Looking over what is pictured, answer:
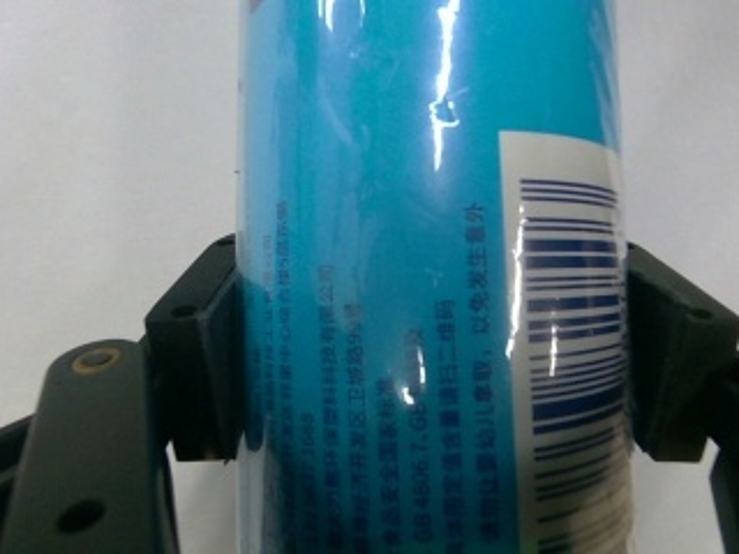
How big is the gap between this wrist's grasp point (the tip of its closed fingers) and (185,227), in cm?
6.4

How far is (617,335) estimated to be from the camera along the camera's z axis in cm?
7.4

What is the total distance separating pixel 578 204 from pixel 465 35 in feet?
0.092

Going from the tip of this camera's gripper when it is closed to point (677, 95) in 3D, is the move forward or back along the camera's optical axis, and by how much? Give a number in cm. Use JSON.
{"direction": "forward", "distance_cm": 2.1}

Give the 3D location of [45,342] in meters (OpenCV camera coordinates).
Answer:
(-0.080, 0.016, 0.126)

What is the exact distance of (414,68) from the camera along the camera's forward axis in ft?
0.219

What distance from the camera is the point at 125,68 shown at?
0.416 ft

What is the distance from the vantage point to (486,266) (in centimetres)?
6.6

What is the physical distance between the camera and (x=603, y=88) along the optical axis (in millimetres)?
75

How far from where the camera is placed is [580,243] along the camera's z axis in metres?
0.070

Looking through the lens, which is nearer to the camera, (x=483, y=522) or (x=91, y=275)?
(x=483, y=522)

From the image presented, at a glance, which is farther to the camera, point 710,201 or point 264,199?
point 710,201

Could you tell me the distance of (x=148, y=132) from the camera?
0.127 m

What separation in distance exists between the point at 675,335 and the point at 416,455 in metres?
0.046

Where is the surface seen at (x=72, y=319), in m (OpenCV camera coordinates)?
(-0.073, 0.011, 0.126)

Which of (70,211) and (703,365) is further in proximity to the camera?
(70,211)

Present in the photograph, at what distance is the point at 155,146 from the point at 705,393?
0.421 ft

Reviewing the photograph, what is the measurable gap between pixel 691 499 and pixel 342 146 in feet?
0.451

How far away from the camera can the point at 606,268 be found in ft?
0.238

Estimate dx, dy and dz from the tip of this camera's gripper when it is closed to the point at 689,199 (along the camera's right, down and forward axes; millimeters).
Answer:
(73, -23, 22)

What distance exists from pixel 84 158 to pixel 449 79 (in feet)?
0.331

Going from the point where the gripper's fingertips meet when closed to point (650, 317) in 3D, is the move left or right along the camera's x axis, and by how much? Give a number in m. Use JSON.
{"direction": "right", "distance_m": 0.034}

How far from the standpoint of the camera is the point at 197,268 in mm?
94

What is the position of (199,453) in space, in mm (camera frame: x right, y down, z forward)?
(-28, 29, 83)
